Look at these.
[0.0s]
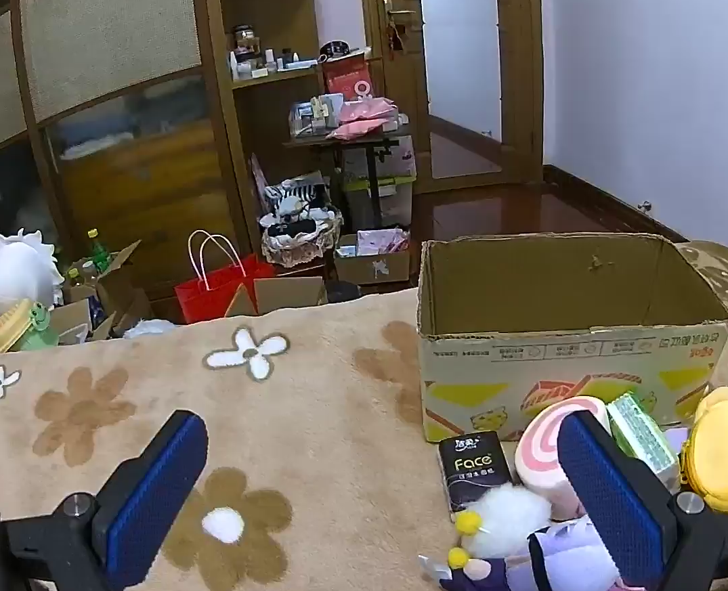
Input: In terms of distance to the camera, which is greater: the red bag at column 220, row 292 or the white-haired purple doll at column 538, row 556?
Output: The red bag
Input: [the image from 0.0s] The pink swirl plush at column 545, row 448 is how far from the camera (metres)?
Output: 0.242 m
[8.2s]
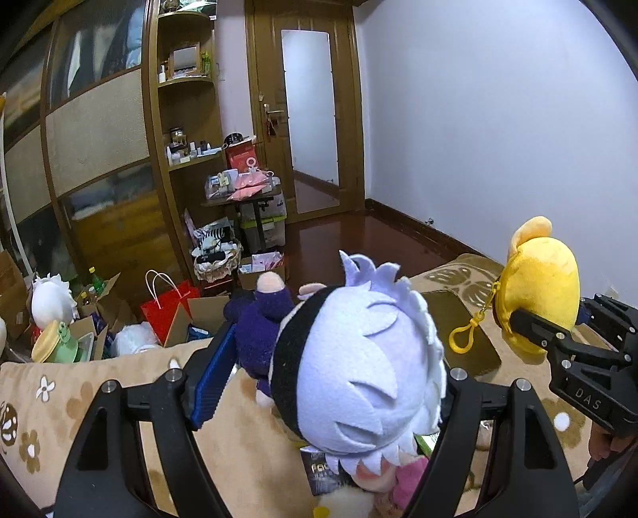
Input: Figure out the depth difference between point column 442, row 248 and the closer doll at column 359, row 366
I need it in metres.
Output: 1.444 m
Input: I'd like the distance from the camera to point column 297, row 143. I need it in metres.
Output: 1.816 m
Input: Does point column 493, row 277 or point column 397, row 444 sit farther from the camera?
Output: Point column 493, row 277
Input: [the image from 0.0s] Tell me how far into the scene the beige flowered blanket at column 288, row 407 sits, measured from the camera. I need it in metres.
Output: 0.374 m
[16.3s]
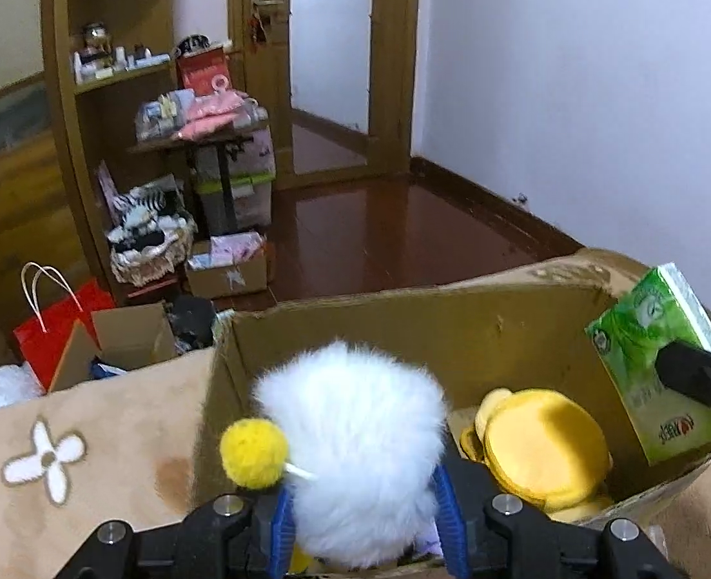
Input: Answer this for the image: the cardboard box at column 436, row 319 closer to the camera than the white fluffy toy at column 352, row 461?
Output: No
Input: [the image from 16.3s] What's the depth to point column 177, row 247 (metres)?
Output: 1.080 m
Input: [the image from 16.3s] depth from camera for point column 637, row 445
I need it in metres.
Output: 0.185 m
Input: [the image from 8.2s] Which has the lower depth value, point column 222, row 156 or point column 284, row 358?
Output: Point column 284, row 358
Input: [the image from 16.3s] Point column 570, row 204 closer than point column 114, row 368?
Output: No
